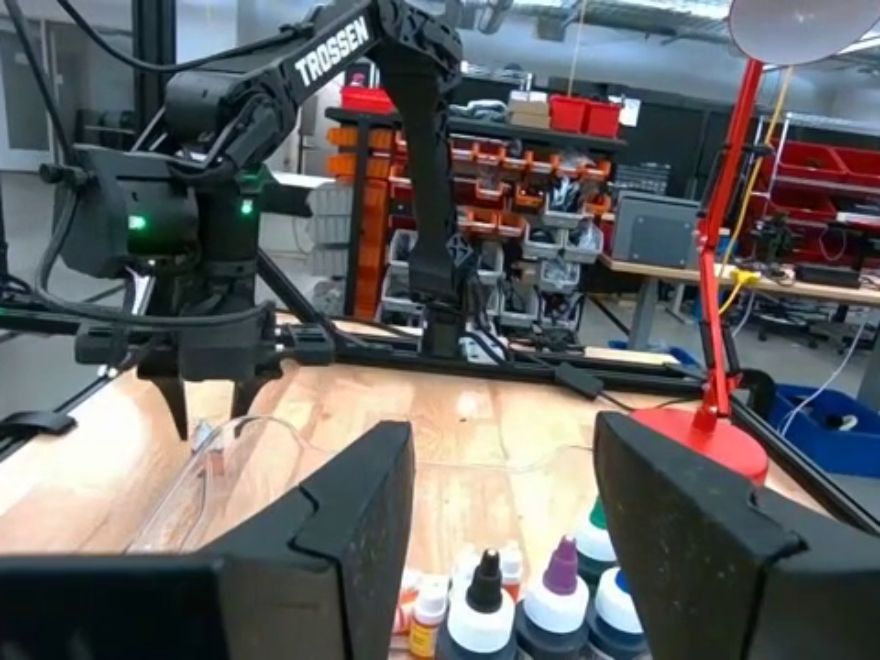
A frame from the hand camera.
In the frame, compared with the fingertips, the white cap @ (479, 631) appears lower.
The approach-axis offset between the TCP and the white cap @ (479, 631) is 0.090 m.
